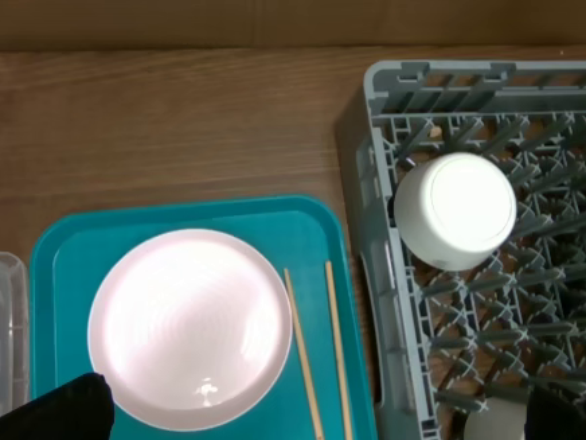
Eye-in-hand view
How far would my fingertips travel in a straight line to get to the small white cup at (456, 201)? 0.337 m
How far would my fingertips travel in a straight line to get to the pale pink plate at (190, 330)? 0.357 m
